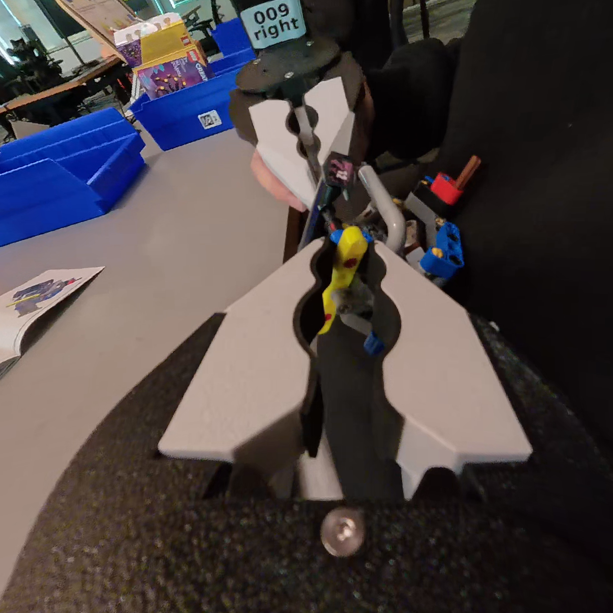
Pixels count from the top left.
| farther from camera (the brick model at 386,224 vs point 586,144) | brick model at 386,224 |
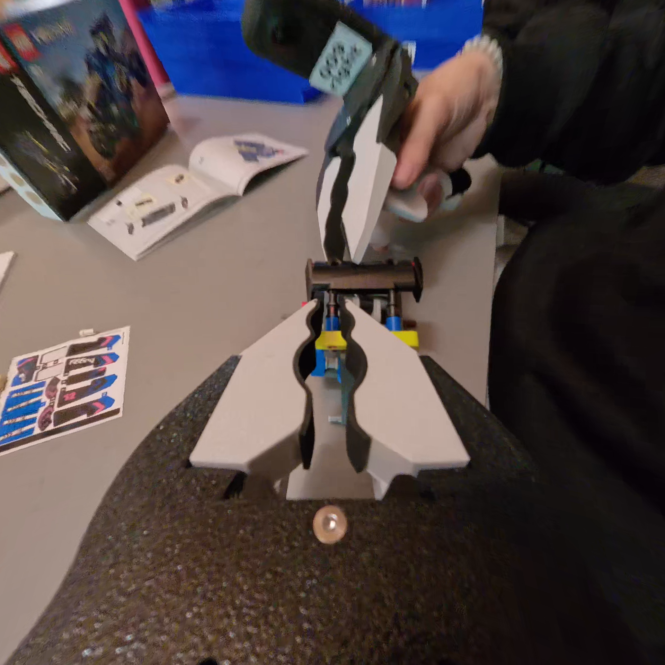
| farther from camera (point 372,72 vs the grey table at 215,295) | grey table at 215,295 |
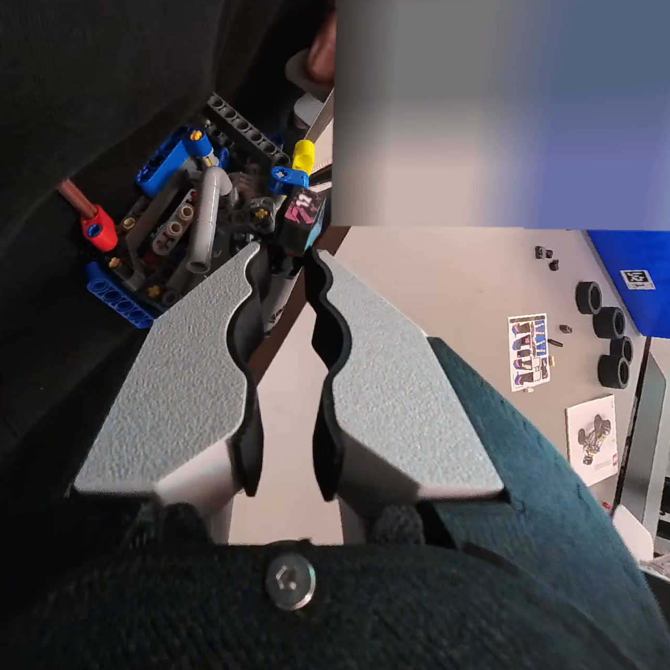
| farther from camera (the booklet at 593,436 vs the table at 440,299) | booklet |
